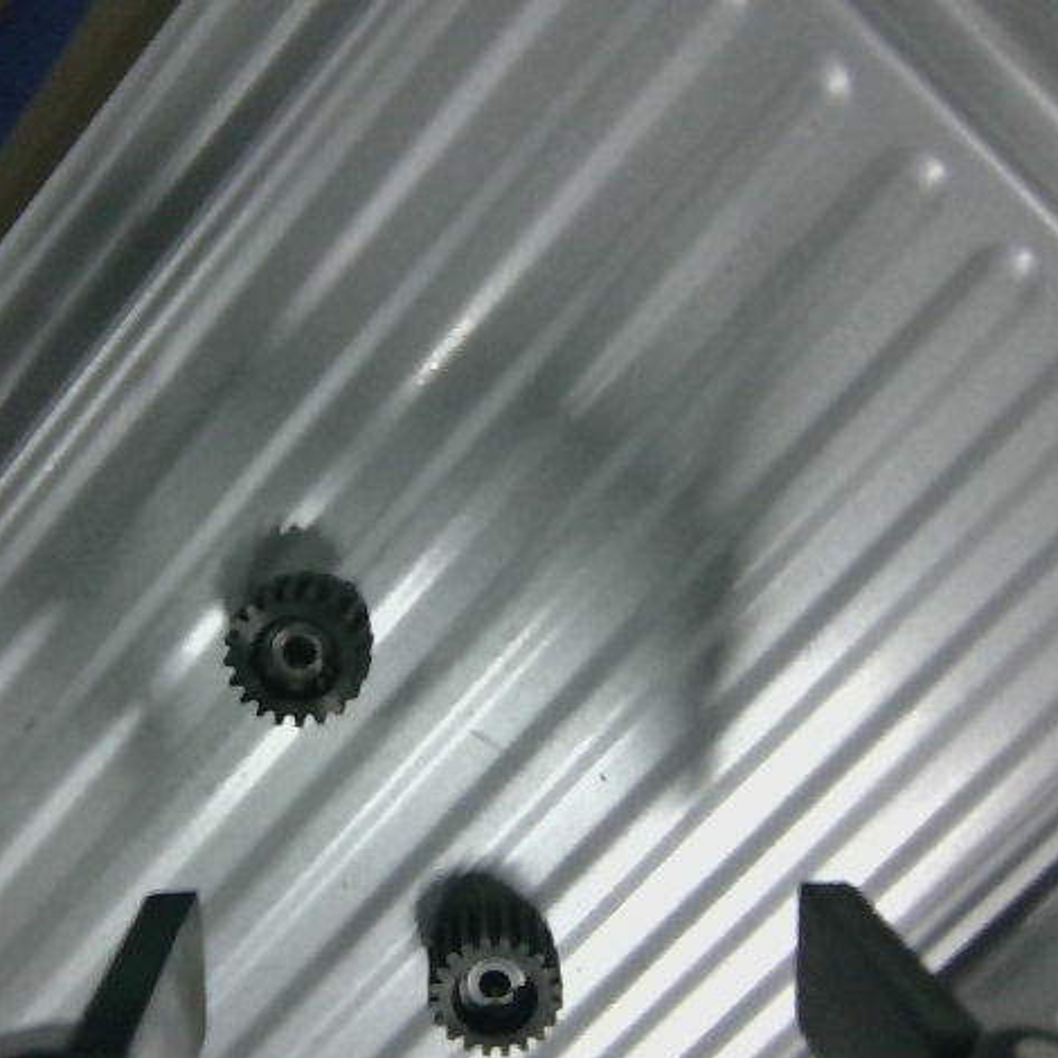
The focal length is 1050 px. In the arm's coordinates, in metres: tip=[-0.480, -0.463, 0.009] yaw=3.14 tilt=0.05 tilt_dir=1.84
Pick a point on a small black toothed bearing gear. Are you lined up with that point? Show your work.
Small black toothed bearing gear: pixel (300, 640)
Going straight down, the gripper lands at: (490, 897)
Error right in the image: about -0.027 m
Error up in the image: about 0.045 m
Image right, in the arm's axes = (cos(yaw), sin(yaw)) = (cos(3.14), sin(3.14)) = (-1.000, 0.002)
Image up, in the arm's axes = (-sin(yaw), cos(yaw)) = (-0.002, -1.000)
Move = error right * image right + error up * image up = -0.027 * (-1.000, 0.002) + 0.045 * (-0.002, -1.000) = (0.027, -0.045) m
Target = tip + move = (-0.480, -0.463) + (0.027, -0.045) = (-0.453, -0.508) m
Length of the move = sqrt(0.027^2 + (-0.045)^2) = 0.052 m
Lined up (within 0.02 m)? 0.052 >= 0.02, so no
